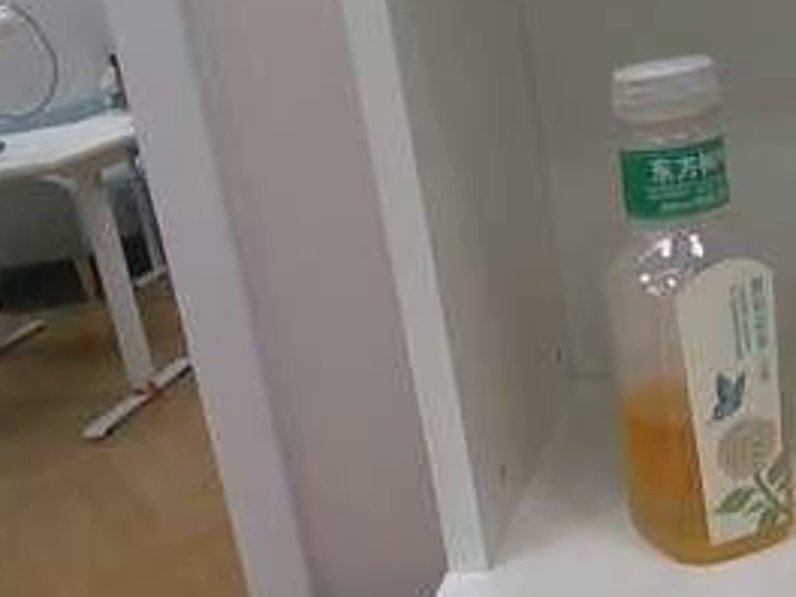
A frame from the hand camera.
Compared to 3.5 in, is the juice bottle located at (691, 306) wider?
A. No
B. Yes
A
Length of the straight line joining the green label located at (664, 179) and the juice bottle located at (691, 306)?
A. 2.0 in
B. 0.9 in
A
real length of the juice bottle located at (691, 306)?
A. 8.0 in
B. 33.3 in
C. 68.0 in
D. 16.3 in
A
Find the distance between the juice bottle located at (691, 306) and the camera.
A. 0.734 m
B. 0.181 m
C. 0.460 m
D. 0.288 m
C
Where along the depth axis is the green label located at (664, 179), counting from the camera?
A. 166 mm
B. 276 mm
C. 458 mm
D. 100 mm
C
